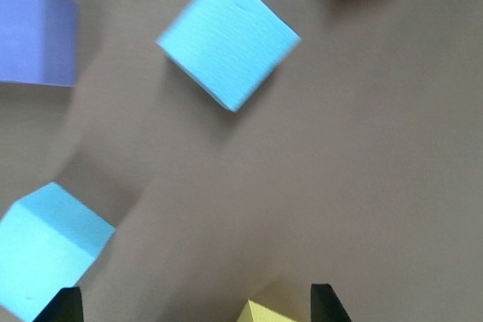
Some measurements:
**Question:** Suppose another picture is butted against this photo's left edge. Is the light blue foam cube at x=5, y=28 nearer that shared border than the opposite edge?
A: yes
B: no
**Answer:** A

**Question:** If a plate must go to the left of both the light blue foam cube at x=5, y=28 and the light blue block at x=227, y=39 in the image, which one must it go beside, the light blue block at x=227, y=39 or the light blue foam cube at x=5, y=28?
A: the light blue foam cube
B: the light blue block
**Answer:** A

